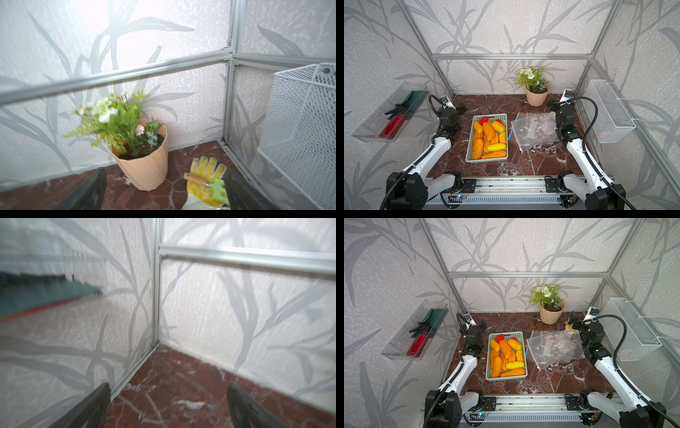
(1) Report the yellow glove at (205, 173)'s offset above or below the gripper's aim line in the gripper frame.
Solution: 31.8 centimeters down
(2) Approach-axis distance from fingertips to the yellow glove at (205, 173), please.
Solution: 22.7 centimeters
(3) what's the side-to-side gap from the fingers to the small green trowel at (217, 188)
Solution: 17.4 centimeters to the right
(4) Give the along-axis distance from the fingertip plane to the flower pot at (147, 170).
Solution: 18.2 centimeters
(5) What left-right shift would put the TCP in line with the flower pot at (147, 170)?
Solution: 5.5 centimeters to the left
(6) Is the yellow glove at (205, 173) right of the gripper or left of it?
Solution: right
